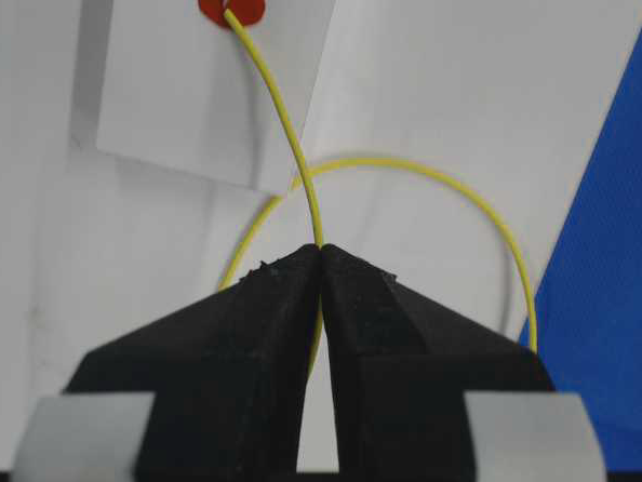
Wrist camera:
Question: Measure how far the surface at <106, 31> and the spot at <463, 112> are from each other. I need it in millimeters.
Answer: 105 mm

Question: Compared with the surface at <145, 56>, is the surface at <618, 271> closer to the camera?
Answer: no

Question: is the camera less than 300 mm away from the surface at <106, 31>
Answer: yes

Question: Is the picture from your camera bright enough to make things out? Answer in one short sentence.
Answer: Yes, the scene is lit well enough to make things out clearly.

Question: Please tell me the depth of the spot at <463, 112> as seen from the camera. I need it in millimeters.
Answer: 203 mm

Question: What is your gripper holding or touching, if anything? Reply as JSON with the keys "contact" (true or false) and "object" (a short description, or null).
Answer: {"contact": true, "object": "thin yellow cable"}

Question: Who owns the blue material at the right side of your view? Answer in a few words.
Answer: Can't tell from the photo.

